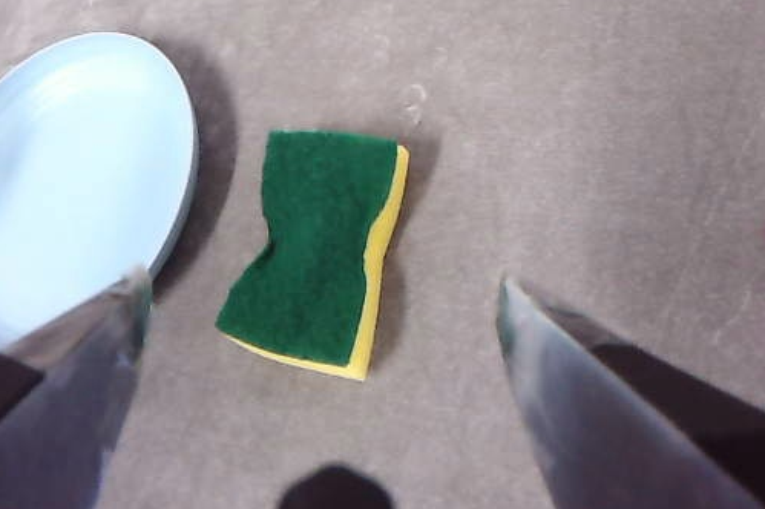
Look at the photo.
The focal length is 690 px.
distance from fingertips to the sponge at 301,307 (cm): 16.3
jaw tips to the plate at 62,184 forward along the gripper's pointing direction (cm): 27.3
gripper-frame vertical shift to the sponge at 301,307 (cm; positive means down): 9.3
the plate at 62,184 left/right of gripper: left
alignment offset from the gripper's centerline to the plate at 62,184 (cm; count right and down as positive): -16.0, 9.7
